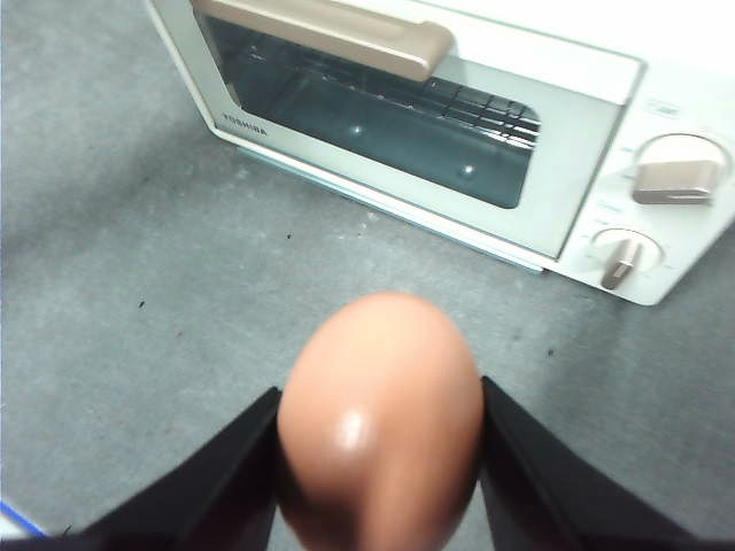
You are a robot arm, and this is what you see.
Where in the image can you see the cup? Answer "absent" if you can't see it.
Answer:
absent
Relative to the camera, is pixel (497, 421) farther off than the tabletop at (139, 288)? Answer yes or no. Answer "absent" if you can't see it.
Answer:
no
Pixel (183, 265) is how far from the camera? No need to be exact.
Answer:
41 cm
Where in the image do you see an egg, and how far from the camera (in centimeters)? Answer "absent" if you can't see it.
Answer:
(379, 420), 9 cm
